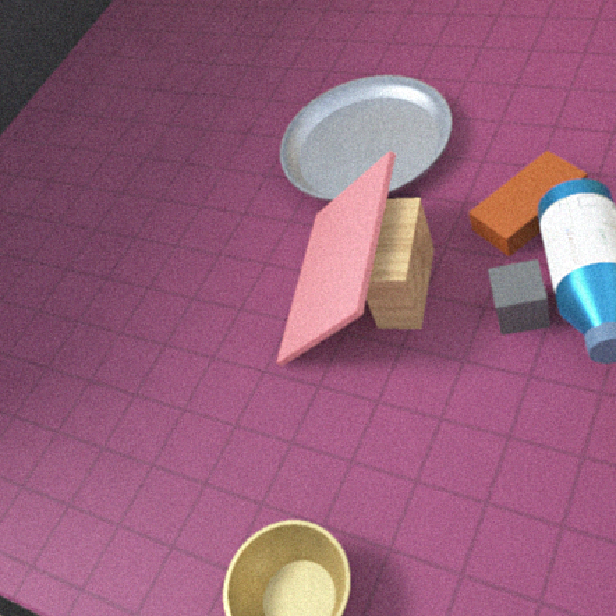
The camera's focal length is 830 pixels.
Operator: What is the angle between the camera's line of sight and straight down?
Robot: 40 deg
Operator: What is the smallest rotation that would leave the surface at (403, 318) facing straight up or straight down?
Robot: 90 deg
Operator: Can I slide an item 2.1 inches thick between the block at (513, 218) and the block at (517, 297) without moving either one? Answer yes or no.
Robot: No
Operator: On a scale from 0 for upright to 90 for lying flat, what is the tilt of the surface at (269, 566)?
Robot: 34 deg
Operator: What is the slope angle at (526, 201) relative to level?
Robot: 0 deg
